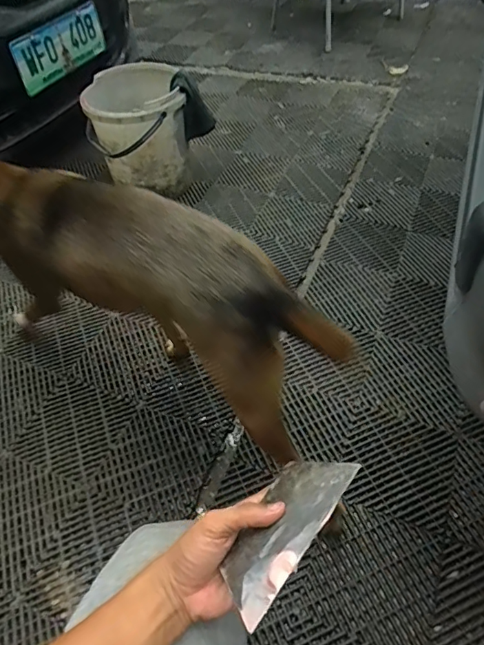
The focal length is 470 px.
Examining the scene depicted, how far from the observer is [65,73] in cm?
141.9

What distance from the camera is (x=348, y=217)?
4.554 ft

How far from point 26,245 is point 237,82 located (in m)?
1.616

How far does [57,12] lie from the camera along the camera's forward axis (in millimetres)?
1401

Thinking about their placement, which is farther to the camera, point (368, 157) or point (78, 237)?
point (368, 157)

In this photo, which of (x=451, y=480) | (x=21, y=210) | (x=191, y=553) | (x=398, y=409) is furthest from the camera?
(x=398, y=409)

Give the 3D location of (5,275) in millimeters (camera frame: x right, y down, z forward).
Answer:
(-642, -129, 1288)

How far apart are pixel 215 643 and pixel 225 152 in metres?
1.512

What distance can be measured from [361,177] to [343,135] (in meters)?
0.268

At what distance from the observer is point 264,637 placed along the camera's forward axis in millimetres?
737

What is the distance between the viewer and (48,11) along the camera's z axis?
1344mm

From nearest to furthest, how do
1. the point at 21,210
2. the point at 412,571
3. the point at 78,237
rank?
the point at 78,237, the point at 21,210, the point at 412,571

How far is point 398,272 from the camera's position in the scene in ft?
3.999

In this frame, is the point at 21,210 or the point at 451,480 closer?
the point at 21,210

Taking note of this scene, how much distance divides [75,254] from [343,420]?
62.0 centimetres

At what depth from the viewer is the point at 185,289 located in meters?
0.589

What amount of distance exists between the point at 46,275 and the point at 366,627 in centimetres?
76.7

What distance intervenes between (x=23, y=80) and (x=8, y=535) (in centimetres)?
114.0

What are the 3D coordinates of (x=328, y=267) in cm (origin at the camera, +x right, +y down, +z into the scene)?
(23.1, -14.7, 125.8)

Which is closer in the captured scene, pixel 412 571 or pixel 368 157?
pixel 412 571

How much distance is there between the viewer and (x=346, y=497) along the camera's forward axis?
2.872ft

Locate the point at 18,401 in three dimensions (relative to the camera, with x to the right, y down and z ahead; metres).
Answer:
(-0.491, 0.174, 1.039)

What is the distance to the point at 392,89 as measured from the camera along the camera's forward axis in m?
1.904
